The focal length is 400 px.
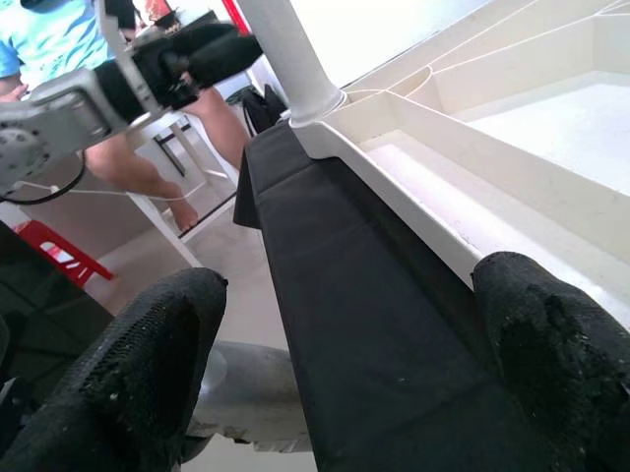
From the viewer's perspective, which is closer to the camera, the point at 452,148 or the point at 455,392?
the point at 455,392

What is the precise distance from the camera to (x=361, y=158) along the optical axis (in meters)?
0.272

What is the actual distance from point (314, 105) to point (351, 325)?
218mm

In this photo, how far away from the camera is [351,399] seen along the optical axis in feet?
0.544

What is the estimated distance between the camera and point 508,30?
326 millimetres

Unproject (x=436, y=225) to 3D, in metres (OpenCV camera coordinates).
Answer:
(0.055, -0.003, 0.182)

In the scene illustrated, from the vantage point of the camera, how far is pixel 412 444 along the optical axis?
0.461ft

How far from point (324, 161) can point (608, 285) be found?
0.855ft

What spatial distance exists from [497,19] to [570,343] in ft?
1.229

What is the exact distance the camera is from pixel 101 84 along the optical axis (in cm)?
31.5

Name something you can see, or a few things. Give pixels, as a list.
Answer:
- person [128,162]

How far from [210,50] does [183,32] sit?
24 mm

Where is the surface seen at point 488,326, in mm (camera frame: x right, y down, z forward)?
(41, 22, 94)

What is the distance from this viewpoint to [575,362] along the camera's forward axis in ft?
0.207

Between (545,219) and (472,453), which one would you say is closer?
(472,453)

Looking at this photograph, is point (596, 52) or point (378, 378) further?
point (596, 52)

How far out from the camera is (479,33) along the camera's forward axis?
33.6 centimetres

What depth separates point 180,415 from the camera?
76 millimetres
